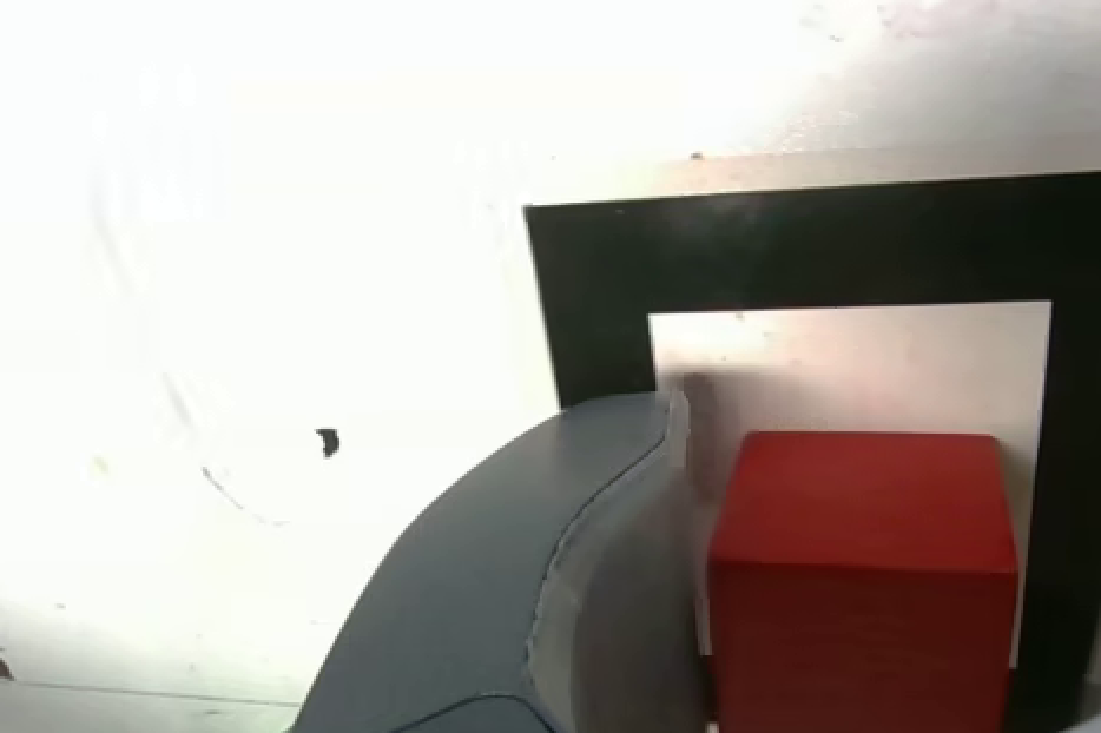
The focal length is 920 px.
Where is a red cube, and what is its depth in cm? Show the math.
Position in the image: (864, 566)
Opposite edges: (710, 596), (1014, 601)
Span in pixels = sqrt((1014 - 710)^2 + (601 - 596)^2) = 304 px
Physical span: about 3.9 cm
Distance = focal length * physical span / span in pixels = 920 * 3.9 / 304 = 11.8 cm
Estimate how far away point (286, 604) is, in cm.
20.0
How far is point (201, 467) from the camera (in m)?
0.18
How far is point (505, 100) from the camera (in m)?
0.14
